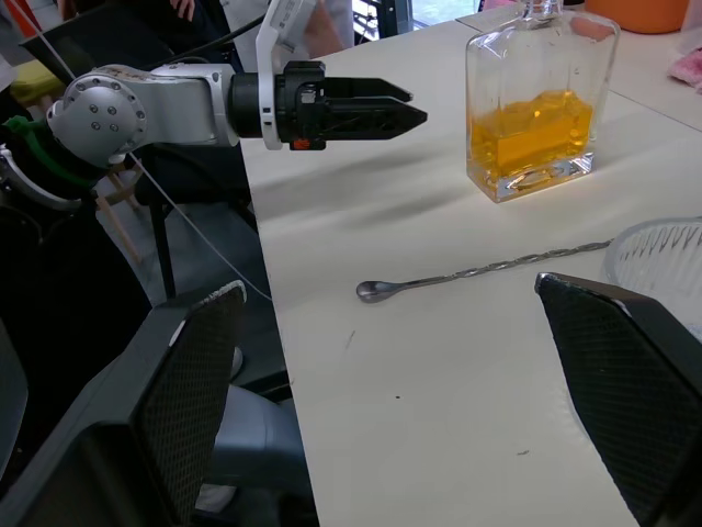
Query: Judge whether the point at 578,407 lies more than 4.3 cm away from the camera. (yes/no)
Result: yes
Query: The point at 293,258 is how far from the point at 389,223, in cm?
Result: 8.6 cm
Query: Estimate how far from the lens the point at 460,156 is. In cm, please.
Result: 41.9 cm
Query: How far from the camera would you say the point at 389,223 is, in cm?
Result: 36.2 cm
